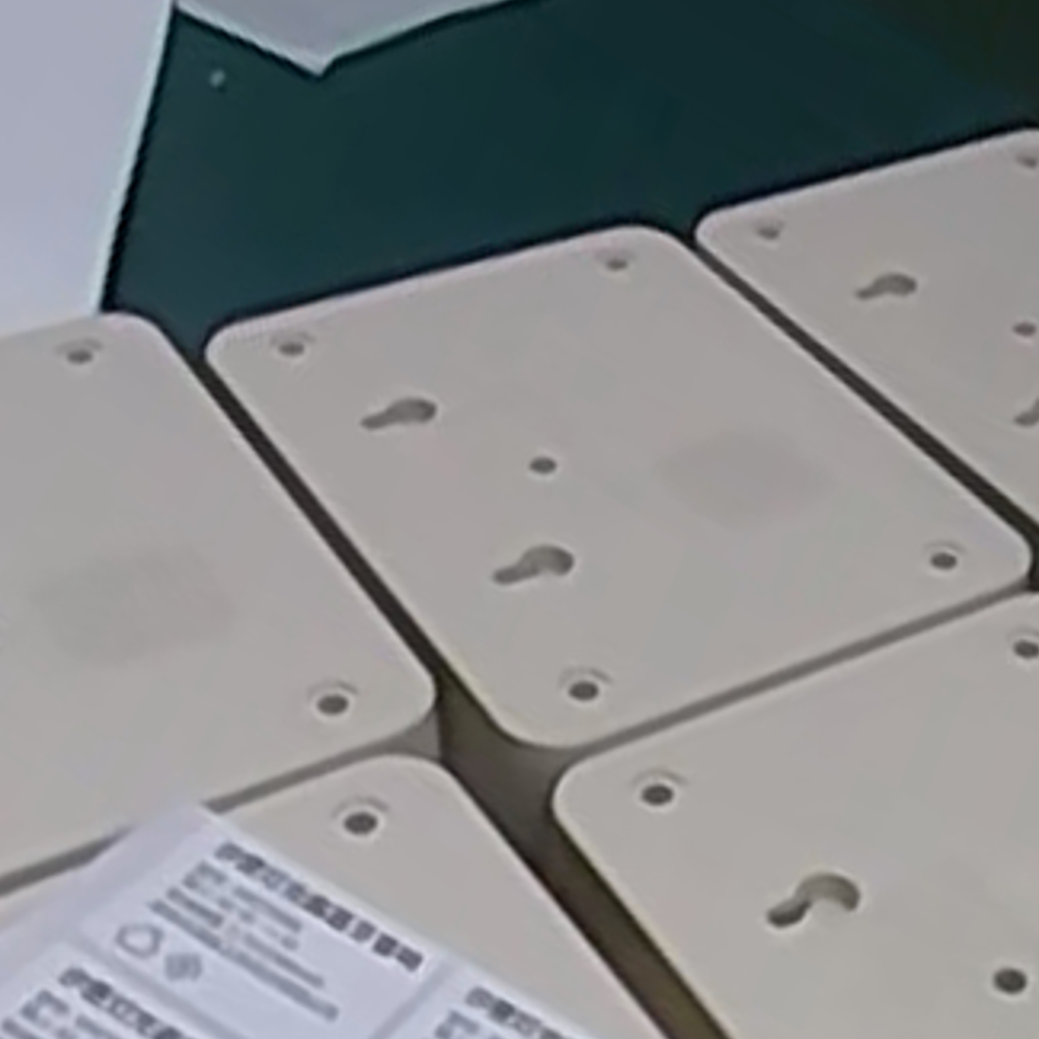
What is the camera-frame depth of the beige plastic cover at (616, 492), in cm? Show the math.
Edge pixels: (210, 345), (1028, 571)
Physical span across the line of sight ≈ 15.4 cm
Span in pixels = sqrt((1028 - 210)^2 + (571 - 345)^2) = 849 px
Focal length ≈ 2370 px
Depth = focal length * physical span / span in pixels = 2370 * 15.4 / 849 = 43.0 cm
